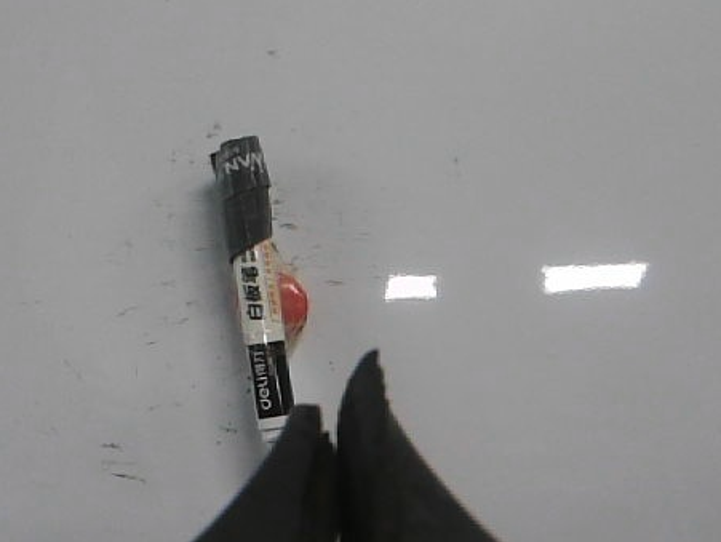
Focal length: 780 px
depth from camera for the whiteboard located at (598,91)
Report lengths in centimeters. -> roughly 33.9 centimeters
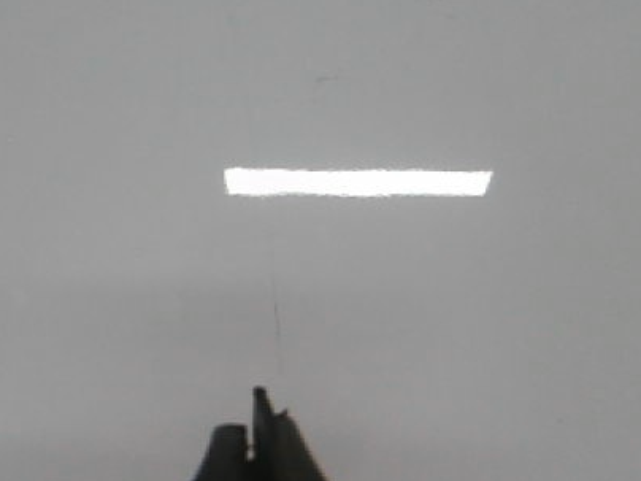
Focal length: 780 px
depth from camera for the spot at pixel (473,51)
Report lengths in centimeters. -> roughly 31.7 centimeters
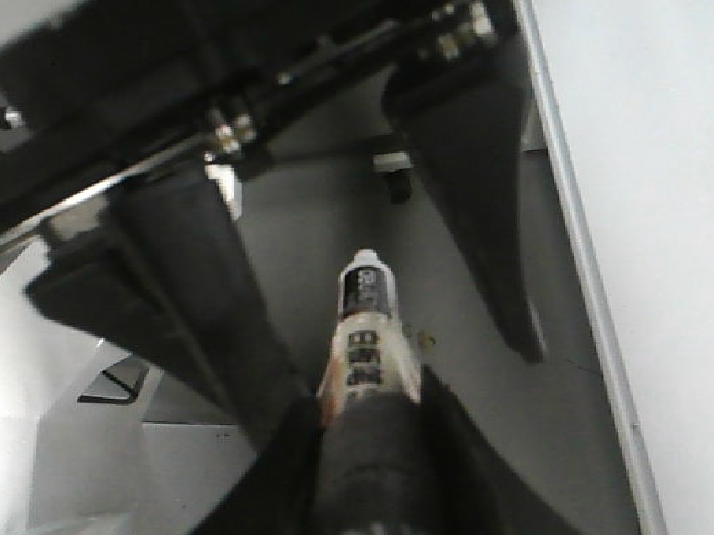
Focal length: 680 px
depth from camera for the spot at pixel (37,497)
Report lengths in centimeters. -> roughly 46.8 centimeters
